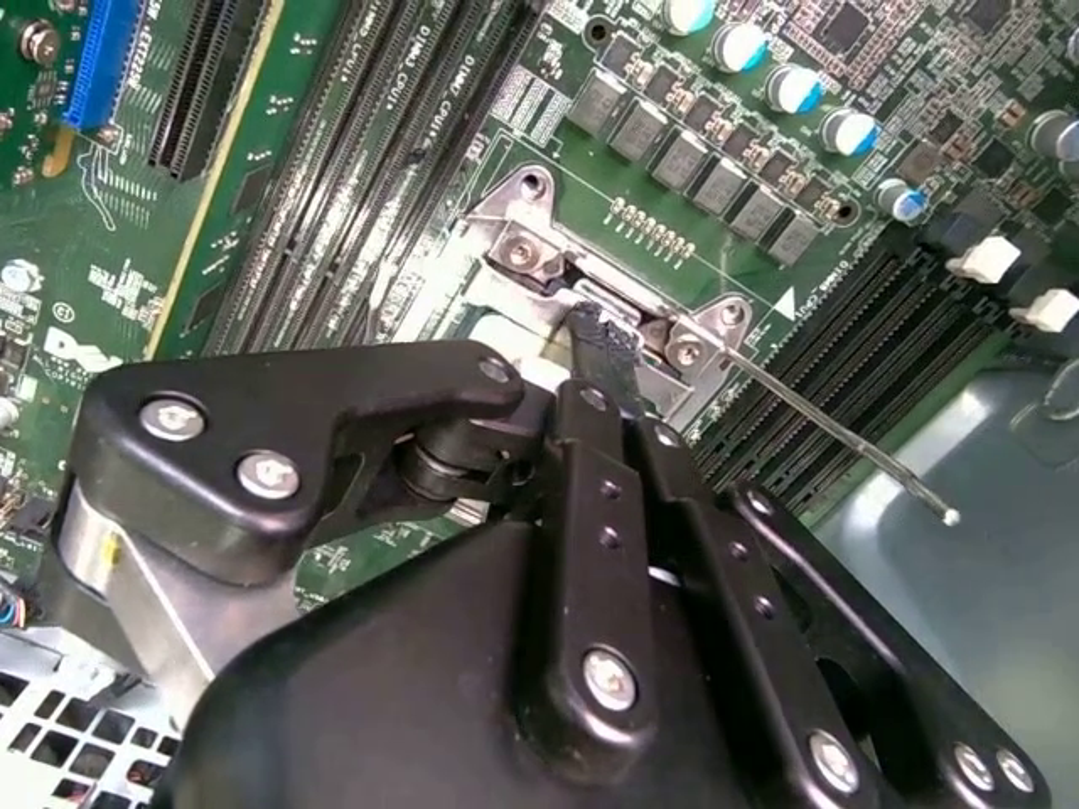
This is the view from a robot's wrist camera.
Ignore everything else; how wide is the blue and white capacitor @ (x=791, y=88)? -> 1.1 centimeters.
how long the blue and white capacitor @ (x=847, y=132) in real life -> 1.1 centimeters.
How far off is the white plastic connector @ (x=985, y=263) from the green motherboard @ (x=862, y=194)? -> 2.8 centimeters.
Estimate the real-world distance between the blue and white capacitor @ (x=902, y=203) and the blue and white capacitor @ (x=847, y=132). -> 2.0 centimeters.
